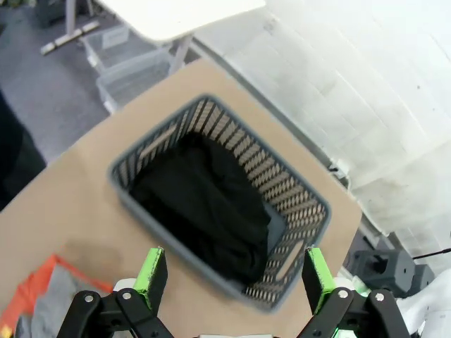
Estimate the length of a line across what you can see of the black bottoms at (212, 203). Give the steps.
Physical span ≈ 22.3 cm
Edges: (160, 155), (267, 255)
Apparent span = √((267 − 160)² + (255 − 155)²) = 146 px
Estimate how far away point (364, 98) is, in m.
1.317
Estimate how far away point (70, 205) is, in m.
0.373
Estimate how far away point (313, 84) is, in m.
1.491
